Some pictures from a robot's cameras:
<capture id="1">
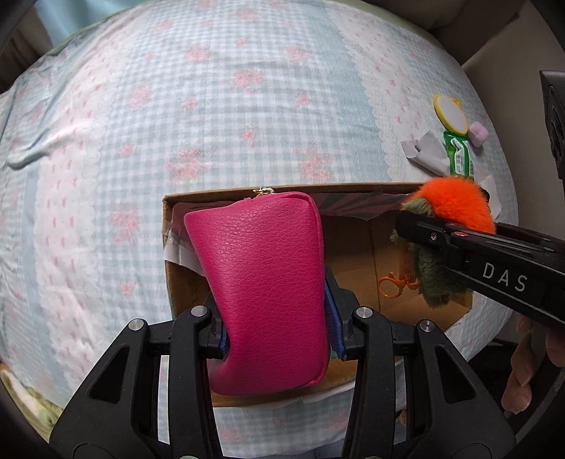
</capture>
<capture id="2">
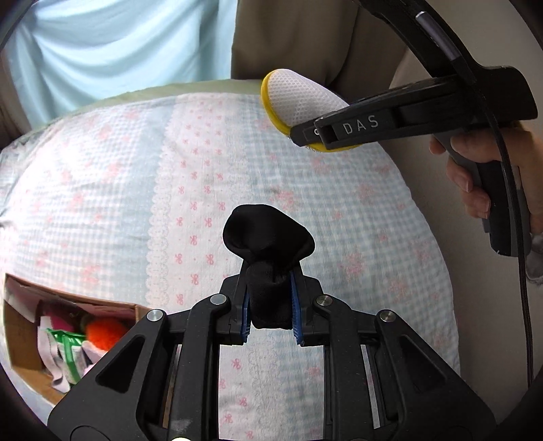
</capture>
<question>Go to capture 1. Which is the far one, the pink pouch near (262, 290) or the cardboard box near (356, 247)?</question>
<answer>cardboard box</answer>
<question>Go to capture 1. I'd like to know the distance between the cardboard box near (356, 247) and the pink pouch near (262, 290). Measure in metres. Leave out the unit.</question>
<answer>0.210</answer>
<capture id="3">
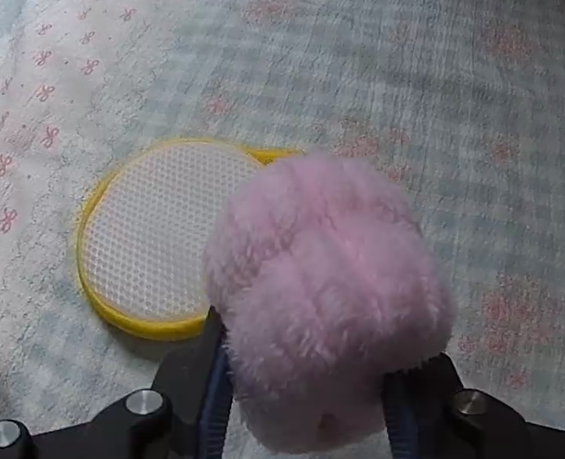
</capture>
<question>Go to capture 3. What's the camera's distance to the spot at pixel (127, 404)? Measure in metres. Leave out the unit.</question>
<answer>0.081</answer>
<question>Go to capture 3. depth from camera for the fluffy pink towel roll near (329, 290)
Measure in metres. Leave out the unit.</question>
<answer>0.089</answer>
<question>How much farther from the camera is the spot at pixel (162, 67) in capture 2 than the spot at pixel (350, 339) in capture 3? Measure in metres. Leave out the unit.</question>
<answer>0.566</answer>
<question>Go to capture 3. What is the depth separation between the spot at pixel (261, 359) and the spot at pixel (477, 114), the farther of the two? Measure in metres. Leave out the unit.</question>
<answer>0.163</answer>
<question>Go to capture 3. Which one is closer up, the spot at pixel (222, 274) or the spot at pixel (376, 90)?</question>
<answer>spot at pixel (222, 274)</answer>
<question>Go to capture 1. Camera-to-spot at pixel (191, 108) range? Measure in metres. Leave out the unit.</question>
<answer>0.258</answer>
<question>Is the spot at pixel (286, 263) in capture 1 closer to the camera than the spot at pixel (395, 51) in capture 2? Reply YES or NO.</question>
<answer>YES.</answer>
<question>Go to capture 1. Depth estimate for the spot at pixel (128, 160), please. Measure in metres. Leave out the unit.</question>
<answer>0.233</answer>
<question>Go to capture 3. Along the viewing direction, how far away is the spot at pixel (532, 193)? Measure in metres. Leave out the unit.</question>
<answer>0.228</answer>
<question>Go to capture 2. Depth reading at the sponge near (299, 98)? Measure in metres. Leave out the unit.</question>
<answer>0.155</answer>
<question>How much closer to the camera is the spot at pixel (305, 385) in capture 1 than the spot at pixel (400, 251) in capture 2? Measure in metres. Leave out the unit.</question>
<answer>0.251</answer>
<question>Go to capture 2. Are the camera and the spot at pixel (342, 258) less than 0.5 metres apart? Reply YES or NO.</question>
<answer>YES.</answer>
